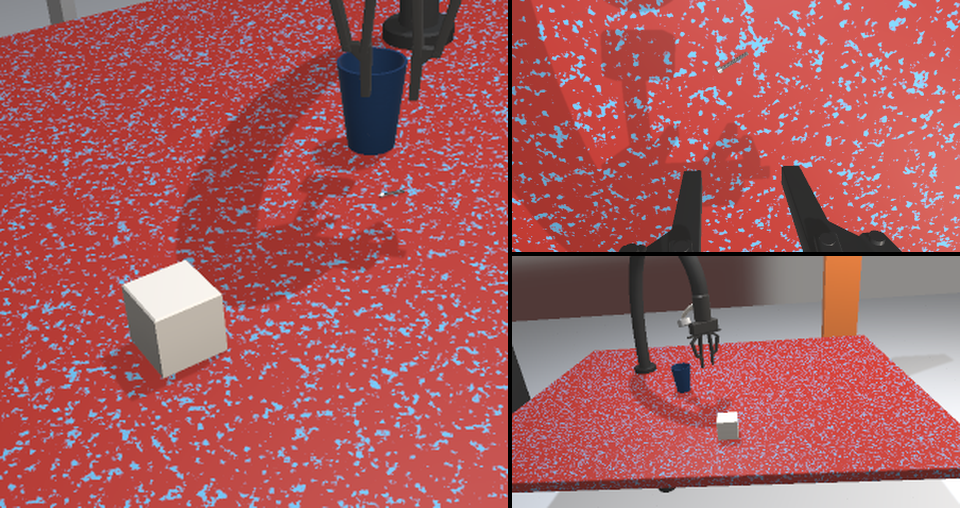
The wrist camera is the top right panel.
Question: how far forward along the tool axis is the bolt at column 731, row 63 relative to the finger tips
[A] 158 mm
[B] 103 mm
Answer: B

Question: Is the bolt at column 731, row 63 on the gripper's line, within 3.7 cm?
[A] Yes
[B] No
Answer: A

